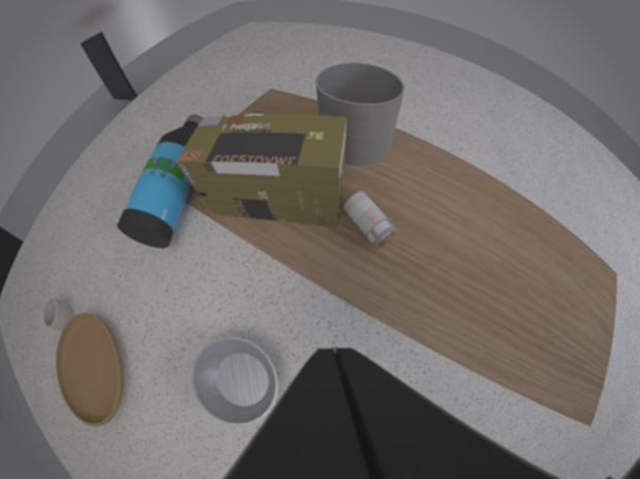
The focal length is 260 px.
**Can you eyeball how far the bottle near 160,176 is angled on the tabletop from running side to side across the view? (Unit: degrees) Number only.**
84

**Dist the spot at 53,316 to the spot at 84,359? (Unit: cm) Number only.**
8.8

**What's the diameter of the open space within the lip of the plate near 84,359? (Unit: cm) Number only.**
12.7

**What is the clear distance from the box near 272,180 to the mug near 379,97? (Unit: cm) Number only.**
2.3

